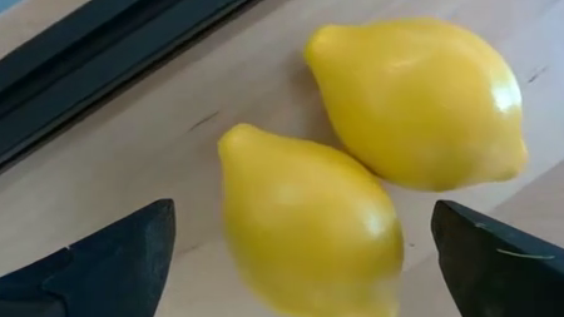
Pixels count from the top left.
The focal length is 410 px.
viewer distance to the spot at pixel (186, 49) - 12.1 centimetres
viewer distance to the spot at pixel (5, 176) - 11.4 centimetres
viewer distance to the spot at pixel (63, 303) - 6.3 centimetres
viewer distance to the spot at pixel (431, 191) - 11.3 centimetres
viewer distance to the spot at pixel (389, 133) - 10.3 centimetres
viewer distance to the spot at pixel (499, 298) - 8.2 centimetres
